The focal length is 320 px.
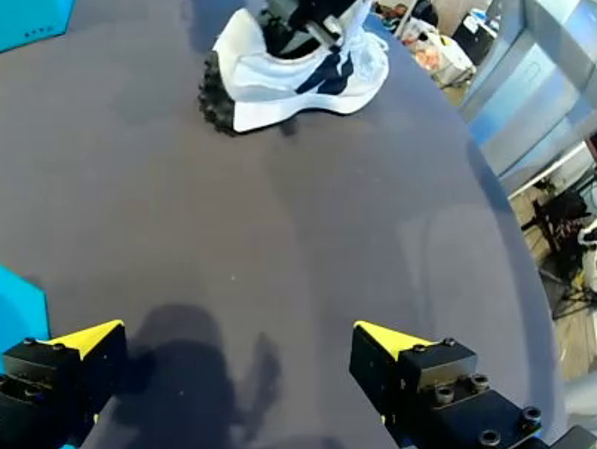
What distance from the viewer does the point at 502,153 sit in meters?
0.72

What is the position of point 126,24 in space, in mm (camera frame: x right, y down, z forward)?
(-256, -316, 365)

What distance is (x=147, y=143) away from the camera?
0.29 m

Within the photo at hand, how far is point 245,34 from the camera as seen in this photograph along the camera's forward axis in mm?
248

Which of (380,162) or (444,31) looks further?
(444,31)

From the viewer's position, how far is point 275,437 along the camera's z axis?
217mm

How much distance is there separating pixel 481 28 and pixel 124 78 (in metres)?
2.64

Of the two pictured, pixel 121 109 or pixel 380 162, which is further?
pixel 380 162

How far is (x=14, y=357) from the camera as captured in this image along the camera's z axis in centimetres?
5.0

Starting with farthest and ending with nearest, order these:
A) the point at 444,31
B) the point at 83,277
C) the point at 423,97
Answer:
the point at 444,31 > the point at 423,97 > the point at 83,277

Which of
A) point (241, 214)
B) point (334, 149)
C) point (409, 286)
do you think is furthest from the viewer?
point (334, 149)

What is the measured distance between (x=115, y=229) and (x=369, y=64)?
35.1 cm

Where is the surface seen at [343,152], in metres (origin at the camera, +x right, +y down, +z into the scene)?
(0.056, -0.085, 0.366)

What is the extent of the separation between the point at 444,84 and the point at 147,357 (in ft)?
8.30

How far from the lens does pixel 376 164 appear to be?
0.38 m

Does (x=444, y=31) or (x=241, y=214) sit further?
(x=444, y=31)

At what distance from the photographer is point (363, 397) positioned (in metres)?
0.25

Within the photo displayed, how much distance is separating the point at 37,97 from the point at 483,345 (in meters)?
0.64

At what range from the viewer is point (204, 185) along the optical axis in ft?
0.95

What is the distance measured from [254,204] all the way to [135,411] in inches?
8.49

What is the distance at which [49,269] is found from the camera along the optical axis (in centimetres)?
20.8

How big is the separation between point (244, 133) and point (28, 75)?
325mm

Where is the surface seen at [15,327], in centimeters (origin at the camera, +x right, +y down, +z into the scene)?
(-18.2, 7.4, 13.6)
